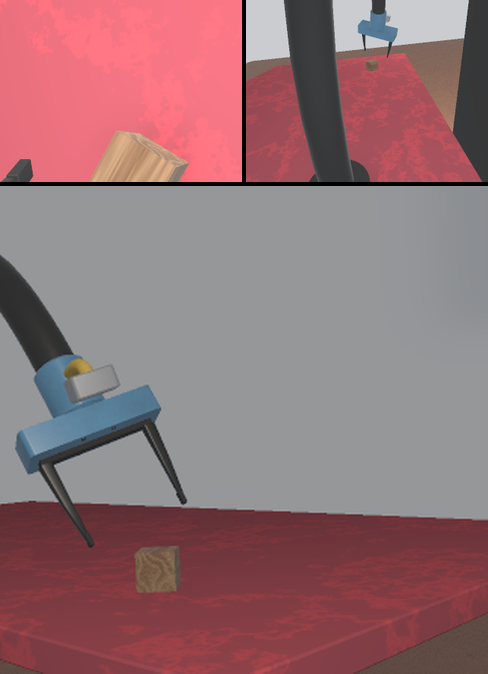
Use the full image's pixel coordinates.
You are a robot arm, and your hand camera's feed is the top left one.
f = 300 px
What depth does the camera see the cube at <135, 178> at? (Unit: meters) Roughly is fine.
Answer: roughly 0.16 meters
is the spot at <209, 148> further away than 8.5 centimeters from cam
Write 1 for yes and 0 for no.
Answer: 1
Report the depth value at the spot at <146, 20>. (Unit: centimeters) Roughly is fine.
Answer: roughly 22 centimeters
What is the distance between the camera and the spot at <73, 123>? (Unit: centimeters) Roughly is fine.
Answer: roughly 23 centimeters
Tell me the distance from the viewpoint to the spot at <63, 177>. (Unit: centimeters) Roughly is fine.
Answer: roughly 22 centimeters
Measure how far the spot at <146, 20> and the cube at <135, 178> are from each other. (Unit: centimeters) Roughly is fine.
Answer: roughly 11 centimeters
